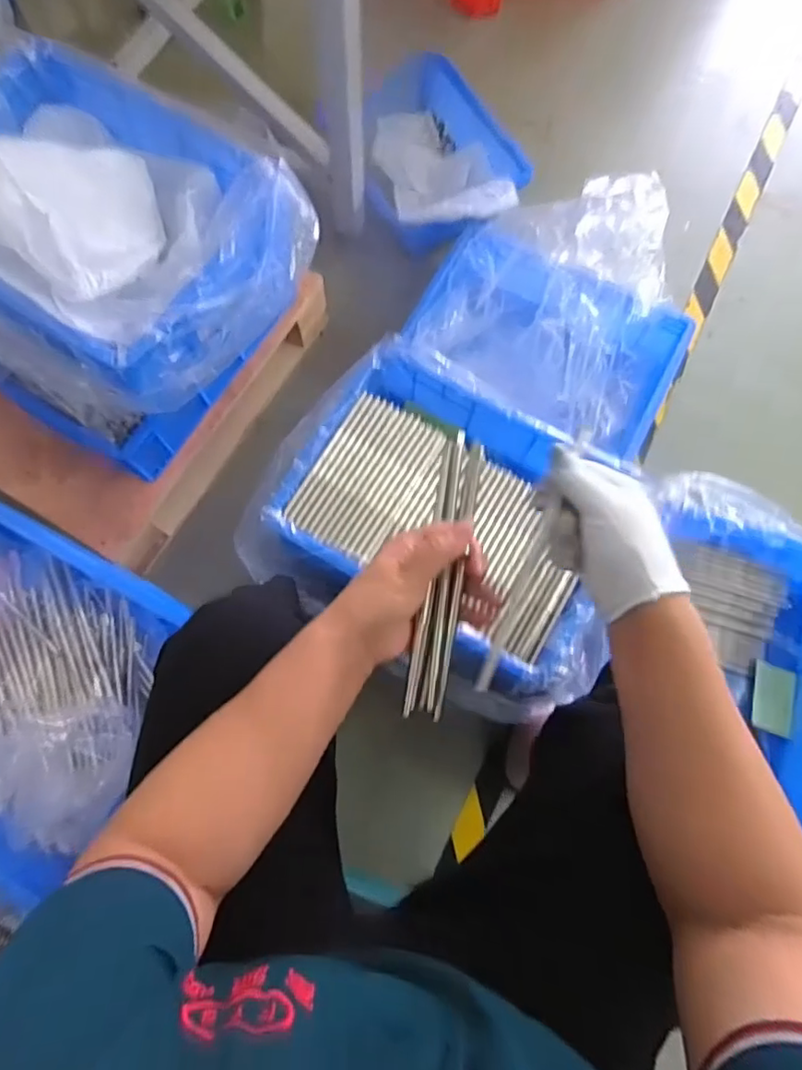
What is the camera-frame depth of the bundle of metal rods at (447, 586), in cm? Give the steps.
Edges: (459, 430), (410, 715)
Actual span across the line of sight ≈ 22.4 cm
Span in the image = √((459 − 410)² + (715 − 430)²) = 289 px
Focal length ≈ 590 px
Distance from the camera = focal length × actual span ÷ span in the image = 590 × 22.4 ÷ 289 = 45.7 cm
